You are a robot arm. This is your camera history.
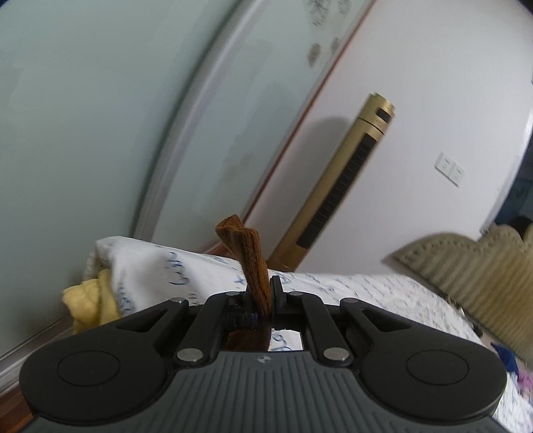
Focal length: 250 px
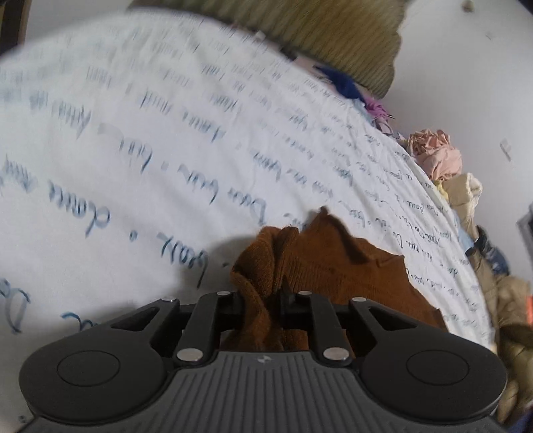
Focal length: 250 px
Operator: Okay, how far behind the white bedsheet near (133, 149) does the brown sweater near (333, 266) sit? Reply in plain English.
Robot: The depth of the brown sweater near (333, 266) minus the depth of the white bedsheet near (133, 149) comes out to 5.6 cm.
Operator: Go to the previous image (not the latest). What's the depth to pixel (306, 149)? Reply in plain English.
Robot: From where the picture was taken, pixel (306, 149) is about 113.7 cm away.
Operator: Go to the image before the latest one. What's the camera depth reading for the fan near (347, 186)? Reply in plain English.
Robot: In camera coordinates, the fan near (347, 186) has a depth of 91.0 cm.
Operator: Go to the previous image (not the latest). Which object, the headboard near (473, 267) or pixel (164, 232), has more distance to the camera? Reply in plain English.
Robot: Between the headboard near (473, 267) and pixel (164, 232), the one lying at greater depth is the headboard near (473, 267).
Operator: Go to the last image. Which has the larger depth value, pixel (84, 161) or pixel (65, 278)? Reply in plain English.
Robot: Between pixel (65, 278) and pixel (84, 161), the one that lies farther from the camera is pixel (84, 161).
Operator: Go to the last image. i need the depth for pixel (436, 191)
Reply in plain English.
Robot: The camera sees pixel (436, 191) at a depth of 62.4 cm.
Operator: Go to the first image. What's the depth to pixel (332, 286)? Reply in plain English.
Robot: Relative to the camera, pixel (332, 286) sits at a depth of 40.3 cm.
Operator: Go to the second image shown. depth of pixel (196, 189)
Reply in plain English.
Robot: The depth of pixel (196, 189) is 18.4 cm.
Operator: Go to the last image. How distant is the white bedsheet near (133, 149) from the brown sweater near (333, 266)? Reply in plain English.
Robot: The Euclidean distance from the brown sweater near (333, 266) to the white bedsheet near (133, 149) measures 19.4 cm.
